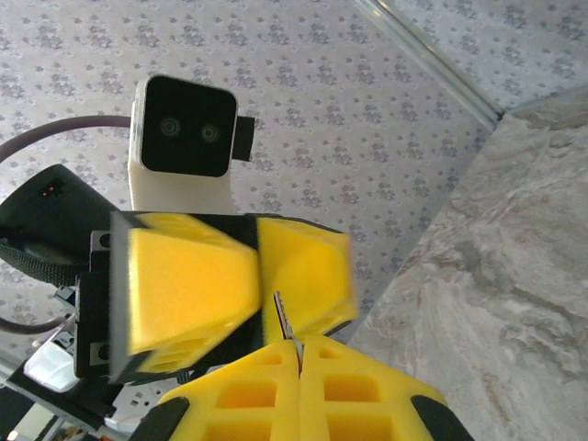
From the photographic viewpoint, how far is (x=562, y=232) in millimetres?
462

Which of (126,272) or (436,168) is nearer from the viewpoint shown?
(126,272)

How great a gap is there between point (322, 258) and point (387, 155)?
73.3 centimetres

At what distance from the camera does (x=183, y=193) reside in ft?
0.55

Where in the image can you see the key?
[284,318]

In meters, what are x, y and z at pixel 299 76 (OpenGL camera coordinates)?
(0.010, 0.306, -0.760)

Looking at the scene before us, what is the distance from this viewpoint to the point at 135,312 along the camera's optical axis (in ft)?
0.30

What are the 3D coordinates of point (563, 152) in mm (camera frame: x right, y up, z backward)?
(418, 107, -552)

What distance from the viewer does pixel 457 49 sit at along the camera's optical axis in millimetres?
751

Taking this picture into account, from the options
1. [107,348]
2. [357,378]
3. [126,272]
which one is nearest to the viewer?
[357,378]

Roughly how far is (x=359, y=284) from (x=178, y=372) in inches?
28.18

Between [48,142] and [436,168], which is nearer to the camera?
[48,142]

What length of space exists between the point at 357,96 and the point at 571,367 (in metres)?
0.62

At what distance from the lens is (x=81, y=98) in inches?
26.94

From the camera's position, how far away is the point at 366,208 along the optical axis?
0.81m

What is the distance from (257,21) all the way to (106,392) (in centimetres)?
70.7

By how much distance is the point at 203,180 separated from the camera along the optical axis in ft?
0.56

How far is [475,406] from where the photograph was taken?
16.38 inches
